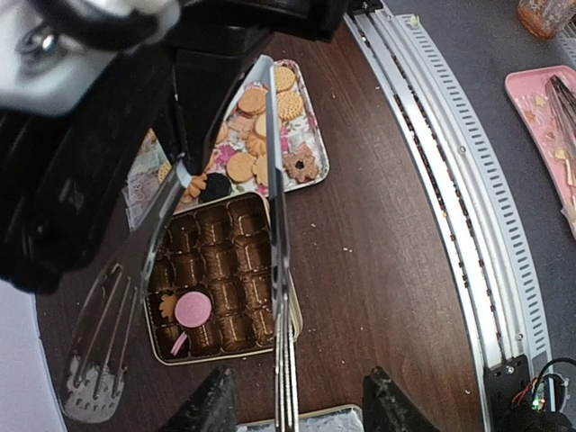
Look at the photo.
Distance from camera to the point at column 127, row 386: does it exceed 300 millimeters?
Yes
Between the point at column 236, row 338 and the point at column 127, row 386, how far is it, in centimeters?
~21.8 centimeters
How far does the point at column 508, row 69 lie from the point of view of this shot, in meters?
I'd say 0.388 meters.
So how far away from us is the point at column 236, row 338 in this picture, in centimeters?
The depth is 35.4 centimeters.
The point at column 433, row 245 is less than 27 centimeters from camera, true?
No
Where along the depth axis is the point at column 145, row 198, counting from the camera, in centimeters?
That's 40.5 centimeters.
